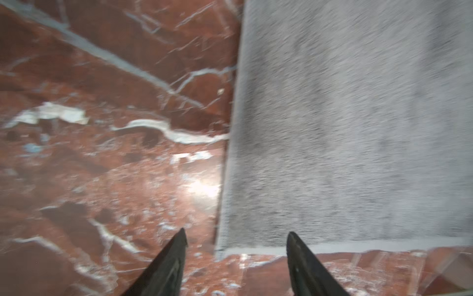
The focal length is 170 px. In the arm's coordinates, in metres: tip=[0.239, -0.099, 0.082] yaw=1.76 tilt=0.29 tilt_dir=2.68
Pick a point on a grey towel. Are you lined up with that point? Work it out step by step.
Grey towel: pixel (345, 128)
Where the gripper would land: (220, 181)
Error right in the picture ≈ 0.128 m
Error up in the picture ≈ 0.049 m
Picture right, in the arm's axes = (cos(yaw), sin(yaw)) = (cos(1.76), sin(1.76)) = (-0.188, 0.982)
Picture up, in the arm's axes = (-sin(yaw), cos(yaw)) = (-0.982, -0.188)
Move = error right · picture right + error up · picture up = 0.128 · (-0.188, 0.982) + 0.049 · (-0.982, -0.188) = (-0.072, 0.116) m
New position = tip + move = (0.239, -0.099) + (-0.072, 0.116) = (0.167, 0.017) m
Distance to move = √((-0.072)² + 0.116²) = 0.137 m
Lined up (within 0.02 m)? 0.137 ≥ 0.02, so no
